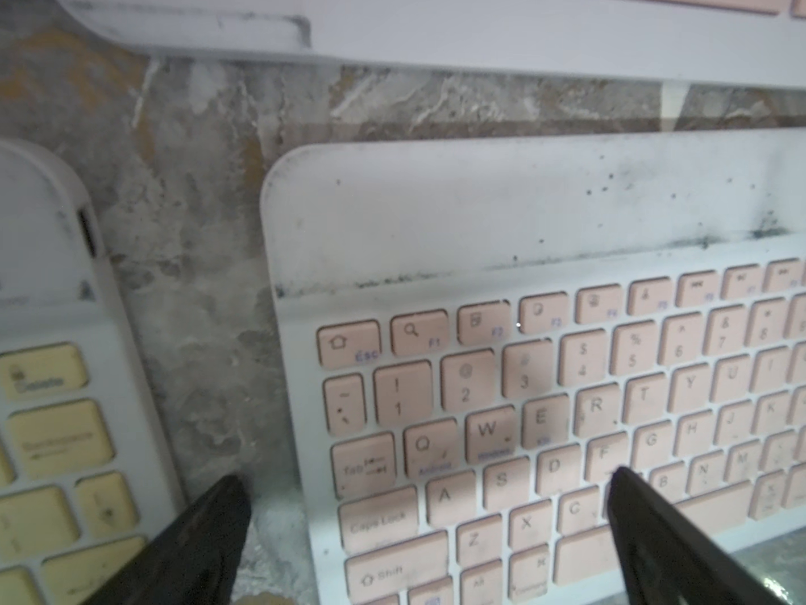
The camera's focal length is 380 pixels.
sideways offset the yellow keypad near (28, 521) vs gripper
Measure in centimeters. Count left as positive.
8.3
